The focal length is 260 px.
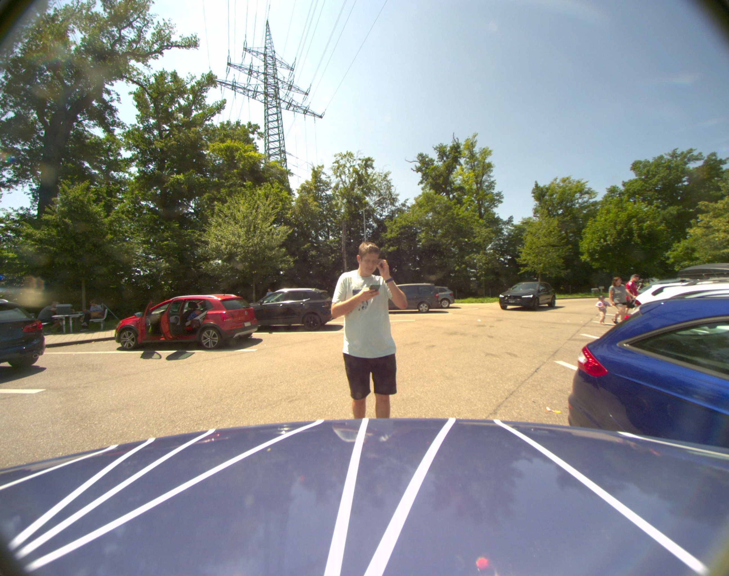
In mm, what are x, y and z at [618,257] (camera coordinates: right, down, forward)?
(24218, -3184, 24544)

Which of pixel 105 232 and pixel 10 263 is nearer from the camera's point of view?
pixel 105 232

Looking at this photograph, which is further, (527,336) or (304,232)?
(304,232)

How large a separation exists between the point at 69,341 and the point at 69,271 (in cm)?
514

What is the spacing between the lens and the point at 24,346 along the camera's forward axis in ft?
17.4

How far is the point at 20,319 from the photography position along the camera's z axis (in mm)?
5432

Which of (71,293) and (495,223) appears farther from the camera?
(495,223)

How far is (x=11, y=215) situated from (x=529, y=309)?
117ft

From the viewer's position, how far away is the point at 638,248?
75.5ft

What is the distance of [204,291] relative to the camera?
66.7ft

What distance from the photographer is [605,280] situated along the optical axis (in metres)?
38.3

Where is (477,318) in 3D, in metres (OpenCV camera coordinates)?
(5.44, 1.37, 12.51)

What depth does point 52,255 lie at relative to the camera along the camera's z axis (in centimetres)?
1108

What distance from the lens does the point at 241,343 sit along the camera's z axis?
8.23 metres

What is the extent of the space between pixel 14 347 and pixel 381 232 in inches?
1075

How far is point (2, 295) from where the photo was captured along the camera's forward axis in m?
15.3

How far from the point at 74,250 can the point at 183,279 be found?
9.12m

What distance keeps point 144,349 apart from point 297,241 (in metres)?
19.5

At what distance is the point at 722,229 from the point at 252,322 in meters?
23.3

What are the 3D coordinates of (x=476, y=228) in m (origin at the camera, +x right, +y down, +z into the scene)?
(12.68, -7.16, 29.28)

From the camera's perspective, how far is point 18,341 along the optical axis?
5.22m

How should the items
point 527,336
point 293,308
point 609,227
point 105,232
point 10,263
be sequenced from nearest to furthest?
point 527,336 → point 293,308 → point 105,232 → point 10,263 → point 609,227

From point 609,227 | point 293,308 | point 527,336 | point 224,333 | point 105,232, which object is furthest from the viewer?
point 609,227
